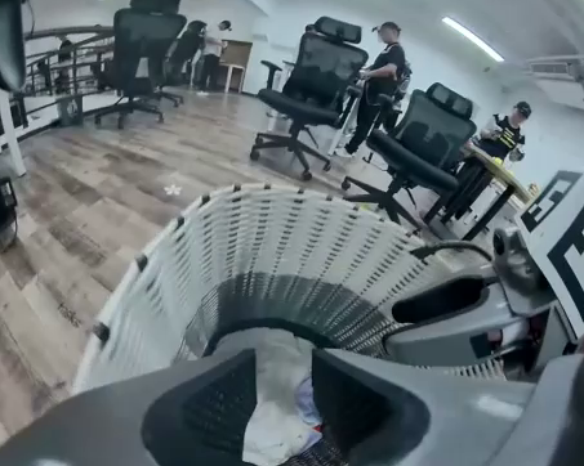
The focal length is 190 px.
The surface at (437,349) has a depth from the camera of 10.3cm.
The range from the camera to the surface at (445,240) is 145.9cm.
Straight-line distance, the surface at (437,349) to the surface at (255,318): 33.0cm.
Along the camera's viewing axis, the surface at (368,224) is 25.3cm out.
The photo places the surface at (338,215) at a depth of 25.0cm.
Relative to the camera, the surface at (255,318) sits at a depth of 36.5cm.
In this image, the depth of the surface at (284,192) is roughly 23.0cm.
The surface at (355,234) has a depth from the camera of 26.2cm.
